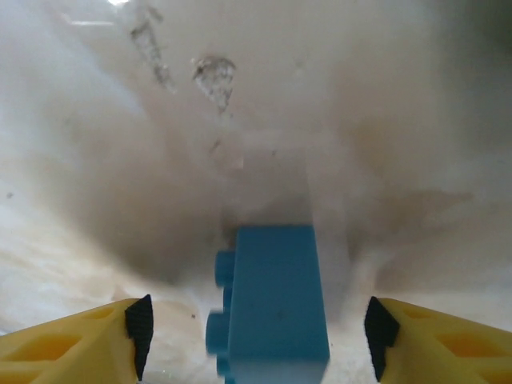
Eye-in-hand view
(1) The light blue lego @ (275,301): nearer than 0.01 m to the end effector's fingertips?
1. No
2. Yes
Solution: 1
